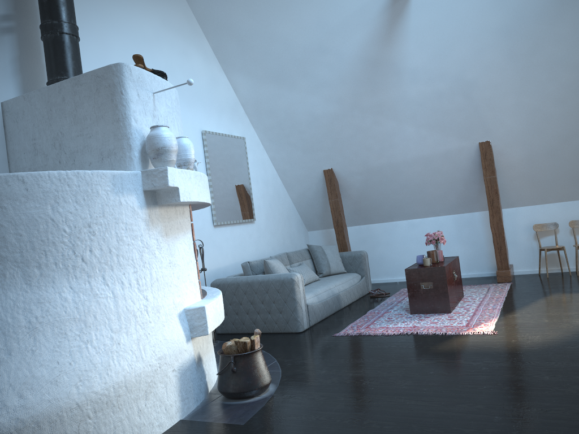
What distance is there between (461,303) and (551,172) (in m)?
2.34

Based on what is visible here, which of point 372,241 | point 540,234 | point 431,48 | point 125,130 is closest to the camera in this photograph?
point 125,130

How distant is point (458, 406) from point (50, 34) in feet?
12.9

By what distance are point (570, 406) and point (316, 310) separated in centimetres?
313

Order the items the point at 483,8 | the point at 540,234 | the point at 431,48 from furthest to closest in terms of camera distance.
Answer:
the point at 540,234 → the point at 431,48 → the point at 483,8

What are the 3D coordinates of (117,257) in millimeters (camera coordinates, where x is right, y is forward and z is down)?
(-1022, 2985, 241)

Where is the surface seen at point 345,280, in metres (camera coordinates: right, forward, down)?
(0.74, 6.60, 0.83)

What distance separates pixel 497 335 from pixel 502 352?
0.51 m

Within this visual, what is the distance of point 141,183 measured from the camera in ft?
10.5

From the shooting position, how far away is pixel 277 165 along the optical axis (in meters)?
7.74

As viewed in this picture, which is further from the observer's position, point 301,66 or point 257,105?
point 257,105

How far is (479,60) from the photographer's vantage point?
5.80m

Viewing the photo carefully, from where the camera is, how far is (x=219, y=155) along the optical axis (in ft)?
21.1

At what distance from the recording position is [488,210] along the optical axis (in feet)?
23.8

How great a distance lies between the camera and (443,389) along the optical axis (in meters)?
3.11

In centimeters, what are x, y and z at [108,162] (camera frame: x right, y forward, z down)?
(-119, 328, -36)

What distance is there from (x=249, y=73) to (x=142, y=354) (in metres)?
4.70

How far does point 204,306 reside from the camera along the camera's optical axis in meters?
3.42

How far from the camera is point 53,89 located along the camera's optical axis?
11.4ft

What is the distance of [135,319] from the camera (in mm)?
2967

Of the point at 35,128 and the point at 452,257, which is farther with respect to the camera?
the point at 452,257

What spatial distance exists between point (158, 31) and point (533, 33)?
4151mm

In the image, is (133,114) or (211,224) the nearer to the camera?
(133,114)
